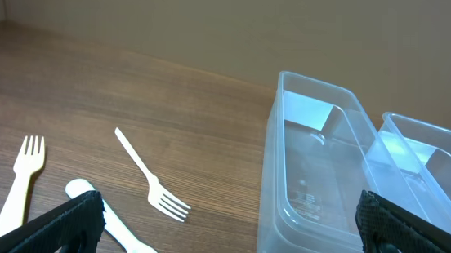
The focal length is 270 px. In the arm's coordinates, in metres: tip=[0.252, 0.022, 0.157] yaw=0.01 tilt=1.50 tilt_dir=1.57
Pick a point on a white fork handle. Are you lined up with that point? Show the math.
White fork handle: at (11, 219)
Spot straight below the gripper: below the image
Offset right in the image ≈ -0.157 m
Offset up in the image ≈ 0.084 m
Image right, in the arm's axes = (cos(yaw), sin(yaw)) = (cos(0.01), sin(0.01)) = (1.000, 0.010)
Image up, in the arm's axes = (-sin(yaw), cos(yaw)) = (-0.010, 1.000)
Move = offset right × image right + offset up × image up = -0.157 × (1.000, 0.010) + 0.084 × (-0.010, 1.000) = (-0.158, 0.082) m
New position = tip + move = (0.252, 0.022) + (-0.158, 0.082) = (0.094, 0.104) m
Length of the move = √((-0.158)² + 0.082²) = 0.178 m
Lined up (within 0.02 m)? 0.178 ≥ 0.02, so no
